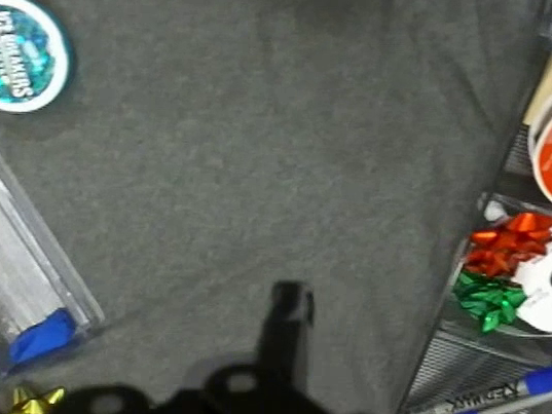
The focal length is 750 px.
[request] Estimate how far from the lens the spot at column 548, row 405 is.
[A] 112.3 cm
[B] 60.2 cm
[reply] B
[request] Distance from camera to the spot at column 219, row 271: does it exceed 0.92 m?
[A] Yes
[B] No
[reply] B
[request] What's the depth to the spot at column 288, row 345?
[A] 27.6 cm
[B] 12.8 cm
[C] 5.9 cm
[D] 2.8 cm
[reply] B
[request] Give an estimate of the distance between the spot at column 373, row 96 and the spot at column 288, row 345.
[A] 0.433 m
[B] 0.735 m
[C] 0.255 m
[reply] A
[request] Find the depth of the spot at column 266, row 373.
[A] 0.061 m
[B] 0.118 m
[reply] B
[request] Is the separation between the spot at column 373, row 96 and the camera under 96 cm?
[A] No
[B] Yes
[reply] B
